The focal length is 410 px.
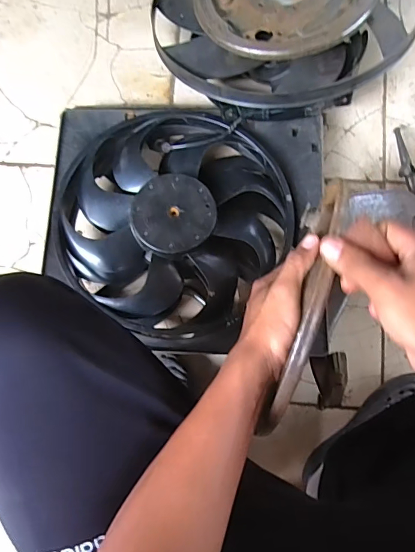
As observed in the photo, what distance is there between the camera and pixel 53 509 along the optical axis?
1.028 ft

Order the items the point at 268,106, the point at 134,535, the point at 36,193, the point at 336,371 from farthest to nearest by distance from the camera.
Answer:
the point at 36,193, the point at 268,106, the point at 336,371, the point at 134,535

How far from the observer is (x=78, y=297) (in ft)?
1.121

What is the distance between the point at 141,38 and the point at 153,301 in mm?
511

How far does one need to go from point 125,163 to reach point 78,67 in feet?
0.814

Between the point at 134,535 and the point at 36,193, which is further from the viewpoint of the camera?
the point at 36,193

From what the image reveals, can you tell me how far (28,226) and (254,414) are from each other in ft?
1.901

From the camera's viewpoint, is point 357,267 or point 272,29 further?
point 272,29

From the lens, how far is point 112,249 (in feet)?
2.188

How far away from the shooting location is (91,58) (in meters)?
0.772

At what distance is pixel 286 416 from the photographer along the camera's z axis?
0.686 meters

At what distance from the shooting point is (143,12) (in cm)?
77.9

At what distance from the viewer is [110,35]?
77.7 centimetres

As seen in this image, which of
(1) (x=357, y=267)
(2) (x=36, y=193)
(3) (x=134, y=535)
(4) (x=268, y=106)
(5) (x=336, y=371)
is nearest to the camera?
(3) (x=134, y=535)

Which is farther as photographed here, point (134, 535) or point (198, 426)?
point (198, 426)

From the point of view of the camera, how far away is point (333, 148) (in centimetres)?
74.3

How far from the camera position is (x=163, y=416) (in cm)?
35.0

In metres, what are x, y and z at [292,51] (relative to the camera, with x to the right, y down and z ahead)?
(0.128, -0.341, 0.620)

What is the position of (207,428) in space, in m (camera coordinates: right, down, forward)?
(0.000, 0.125, 0.335)

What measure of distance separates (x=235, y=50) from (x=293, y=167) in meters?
0.202

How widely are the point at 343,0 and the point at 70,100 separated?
1.605ft

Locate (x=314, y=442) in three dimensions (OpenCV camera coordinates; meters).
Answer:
(0.177, 0.276, 0.677)

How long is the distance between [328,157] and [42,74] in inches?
21.63
